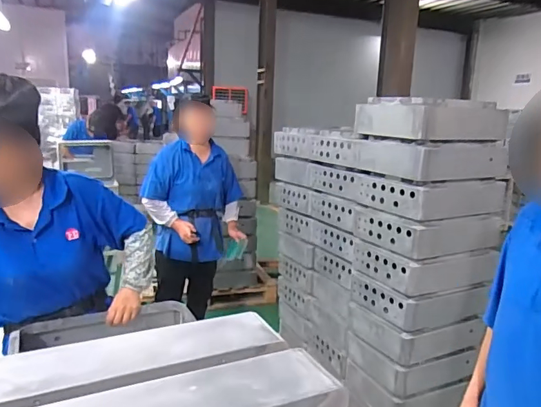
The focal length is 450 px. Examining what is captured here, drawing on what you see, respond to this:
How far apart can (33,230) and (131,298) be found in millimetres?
308

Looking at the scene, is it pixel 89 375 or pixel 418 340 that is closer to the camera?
pixel 89 375

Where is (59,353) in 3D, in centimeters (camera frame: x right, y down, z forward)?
(-28.4, 20.1, 61.1)

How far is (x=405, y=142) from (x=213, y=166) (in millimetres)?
1040

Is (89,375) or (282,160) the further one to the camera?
(282,160)

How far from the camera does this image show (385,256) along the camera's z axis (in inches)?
65.51

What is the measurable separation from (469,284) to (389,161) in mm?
534

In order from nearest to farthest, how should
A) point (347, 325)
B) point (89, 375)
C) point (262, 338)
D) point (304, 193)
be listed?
point (89, 375) → point (262, 338) → point (347, 325) → point (304, 193)

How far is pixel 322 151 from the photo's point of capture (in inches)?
77.44

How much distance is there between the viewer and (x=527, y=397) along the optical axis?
0.842 metres

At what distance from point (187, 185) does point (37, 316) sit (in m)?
1.123

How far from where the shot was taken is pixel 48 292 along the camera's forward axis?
1191 millimetres

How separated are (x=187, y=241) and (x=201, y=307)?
0.447 m

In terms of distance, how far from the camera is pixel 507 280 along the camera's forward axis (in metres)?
0.922

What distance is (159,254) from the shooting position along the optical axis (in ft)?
7.394

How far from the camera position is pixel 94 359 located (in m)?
0.616

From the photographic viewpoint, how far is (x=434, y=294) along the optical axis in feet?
5.277

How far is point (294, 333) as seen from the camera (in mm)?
2339

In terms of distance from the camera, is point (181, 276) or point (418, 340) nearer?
point (418, 340)

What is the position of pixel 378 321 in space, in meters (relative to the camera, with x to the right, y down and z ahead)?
(0.411, 0.446, 1.711)

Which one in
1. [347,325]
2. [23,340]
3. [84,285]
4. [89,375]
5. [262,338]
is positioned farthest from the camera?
[347,325]

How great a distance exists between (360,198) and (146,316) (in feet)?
3.061

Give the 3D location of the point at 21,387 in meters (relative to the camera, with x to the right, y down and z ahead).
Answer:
(-0.302, 0.224, 0.549)
